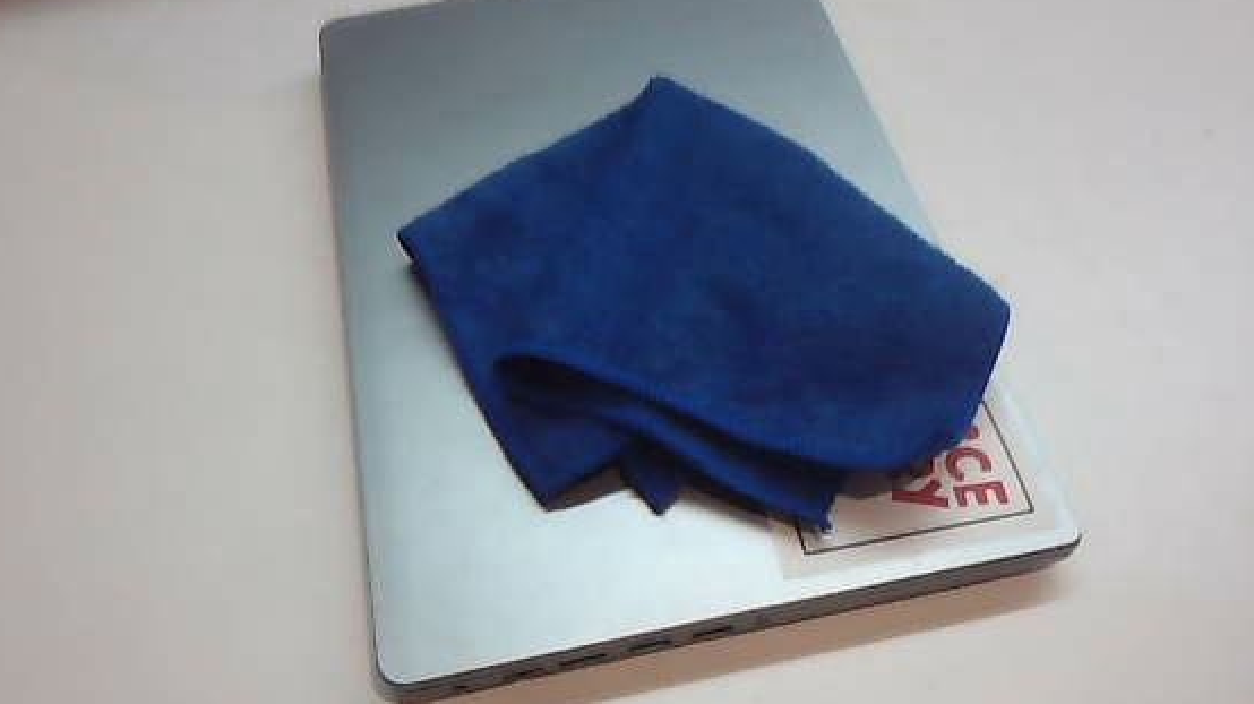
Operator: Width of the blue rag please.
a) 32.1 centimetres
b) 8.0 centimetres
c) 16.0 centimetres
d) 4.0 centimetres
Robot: c) 16.0 centimetres
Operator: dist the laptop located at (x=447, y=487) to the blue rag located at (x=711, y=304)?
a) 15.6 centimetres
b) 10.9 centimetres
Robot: b) 10.9 centimetres
